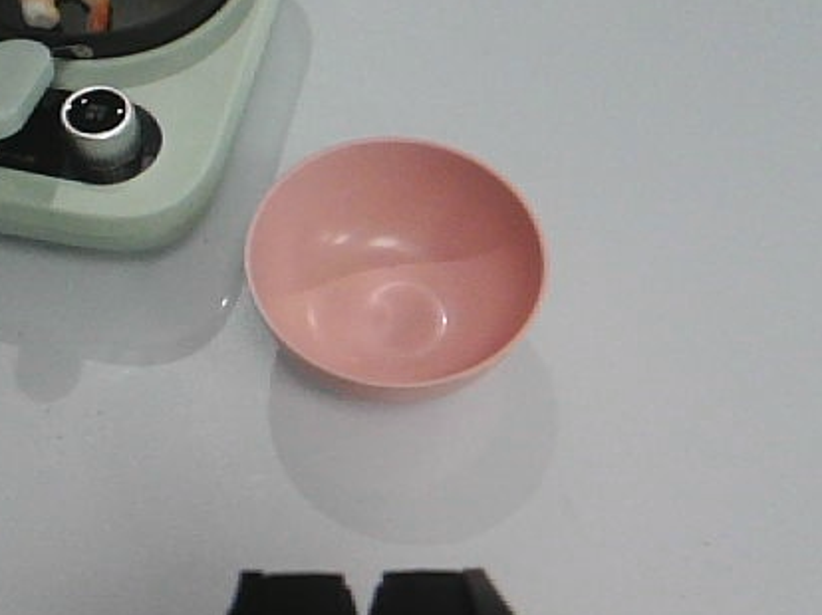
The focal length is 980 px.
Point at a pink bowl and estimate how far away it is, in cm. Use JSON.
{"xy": [394, 254], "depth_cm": 47.1}
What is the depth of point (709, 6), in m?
0.593
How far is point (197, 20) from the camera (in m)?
0.482
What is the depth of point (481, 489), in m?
0.442
